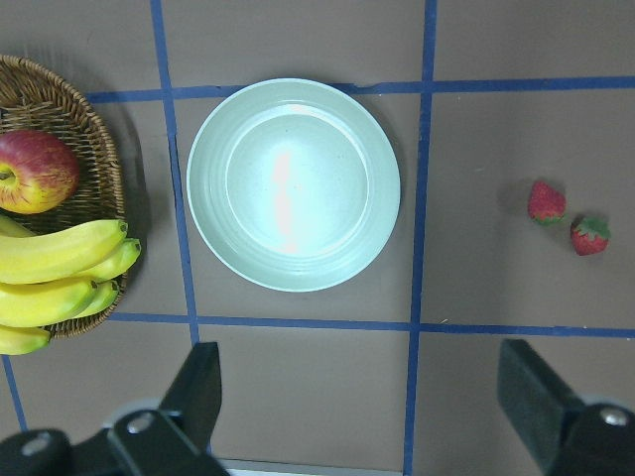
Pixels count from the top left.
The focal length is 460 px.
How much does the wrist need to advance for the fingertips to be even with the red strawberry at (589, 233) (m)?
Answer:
About 0.253m, forward only.
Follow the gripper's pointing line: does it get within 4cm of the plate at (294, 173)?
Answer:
no
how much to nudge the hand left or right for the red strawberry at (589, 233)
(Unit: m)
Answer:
It comes to 0.213m right.
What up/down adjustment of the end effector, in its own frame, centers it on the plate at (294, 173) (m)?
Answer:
The gripper should go 0.040m up.
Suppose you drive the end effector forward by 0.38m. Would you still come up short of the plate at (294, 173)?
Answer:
no
